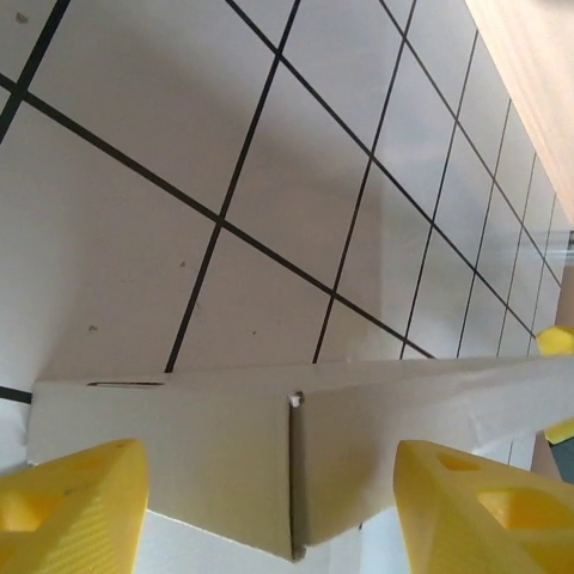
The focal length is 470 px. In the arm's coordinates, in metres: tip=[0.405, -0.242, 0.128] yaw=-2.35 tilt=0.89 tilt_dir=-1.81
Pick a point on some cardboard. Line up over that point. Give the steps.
Cardboard: pixel (273, 457)
Spot straight below the gripper: (269, 461)
Offset right in the picture ≈ -0.005 m
Offset up in the picture ≈ 0.005 m
Picture right, in the arm's axes = (cos(yaw), sin(yaw)) = (cos(-2.35), sin(-2.35)) = (-0.703, -0.711)
Picture up, in the arm's axes = (-sin(yaw), cos(yaw)) = (0.711, -0.703)
Move = offset right × picture right + offset up × picture up = -0.005 × (-0.703, -0.711) + 0.005 × (0.711, -0.703) = (0.007, 0.000) m
New position = tip + move = (0.405, -0.242) + (0.007, 0.000) = (0.412, -0.242) m
Length of the move = √(0.007² + 0.000²) = 0.007 m
Lined up before the move (within 0.02 m)? 0.007 < 0.02, so yes
